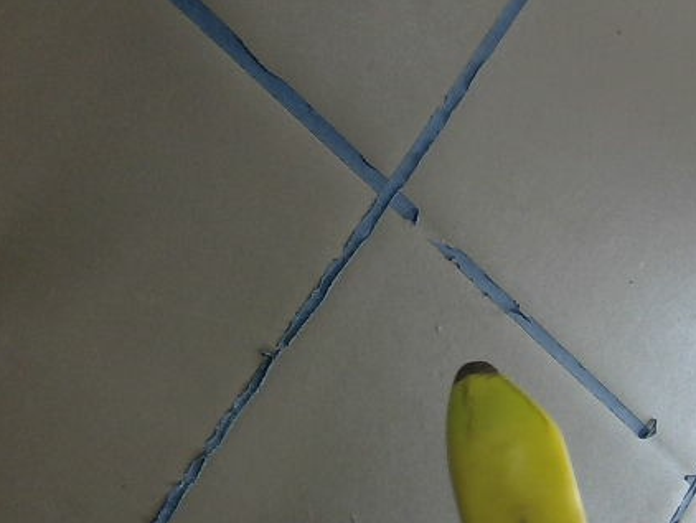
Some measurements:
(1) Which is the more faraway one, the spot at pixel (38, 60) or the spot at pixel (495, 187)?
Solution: the spot at pixel (495, 187)
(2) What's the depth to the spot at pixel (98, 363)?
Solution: roughly 14.5 inches
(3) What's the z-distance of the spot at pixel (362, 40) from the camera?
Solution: roughly 16.1 inches
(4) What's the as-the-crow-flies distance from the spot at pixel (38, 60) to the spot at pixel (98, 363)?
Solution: roughly 5.3 inches
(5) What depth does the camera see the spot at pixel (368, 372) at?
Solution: roughly 17.3 inches
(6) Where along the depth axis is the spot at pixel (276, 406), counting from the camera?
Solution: roughly 16.3 inches
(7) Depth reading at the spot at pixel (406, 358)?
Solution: roughly 17.7 inches
